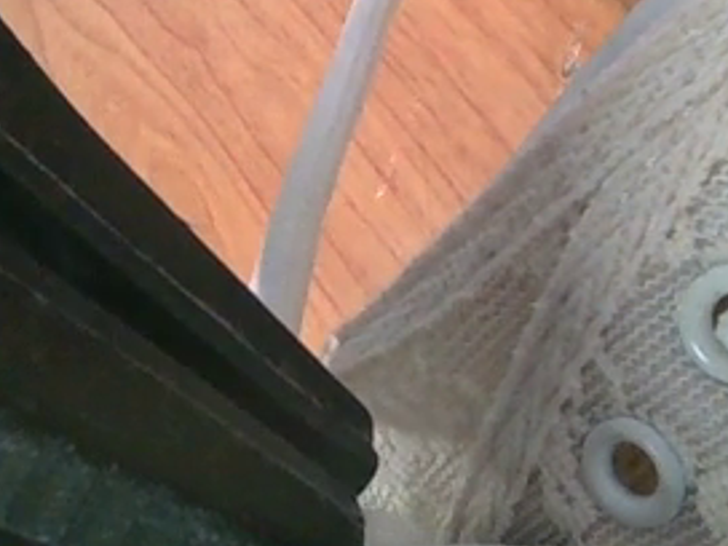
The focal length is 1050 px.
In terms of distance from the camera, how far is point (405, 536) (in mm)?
88

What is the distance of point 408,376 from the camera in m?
0.09

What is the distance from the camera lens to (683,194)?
74mm

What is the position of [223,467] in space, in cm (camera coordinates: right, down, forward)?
(-0.8, 1.2, 6.5)

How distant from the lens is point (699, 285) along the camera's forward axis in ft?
0.24

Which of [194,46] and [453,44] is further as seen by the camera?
[194,46]

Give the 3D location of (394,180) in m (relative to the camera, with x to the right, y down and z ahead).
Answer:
(0.005, -0.014, 0.159)

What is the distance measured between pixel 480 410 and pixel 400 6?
83 mm

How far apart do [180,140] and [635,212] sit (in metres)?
0.13

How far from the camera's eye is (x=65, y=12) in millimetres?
215

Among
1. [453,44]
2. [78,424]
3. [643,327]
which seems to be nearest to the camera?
[78,424]

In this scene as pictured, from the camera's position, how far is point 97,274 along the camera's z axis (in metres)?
0.07

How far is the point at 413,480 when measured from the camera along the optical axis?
95 mm

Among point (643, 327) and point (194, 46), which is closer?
point (643, 327)

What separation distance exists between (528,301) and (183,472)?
1.31 inches

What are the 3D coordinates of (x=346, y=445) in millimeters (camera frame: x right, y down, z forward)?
(-1, 13, 80)

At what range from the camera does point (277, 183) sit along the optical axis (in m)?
0.18

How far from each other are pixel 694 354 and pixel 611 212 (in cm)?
1.2

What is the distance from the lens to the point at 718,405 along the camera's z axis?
0.244 ft

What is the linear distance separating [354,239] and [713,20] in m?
0.10

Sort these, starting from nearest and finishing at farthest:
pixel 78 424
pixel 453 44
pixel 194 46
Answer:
pixel 78 424, pixel 453 44, pixel 194 46

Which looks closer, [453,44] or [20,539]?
[20,539]
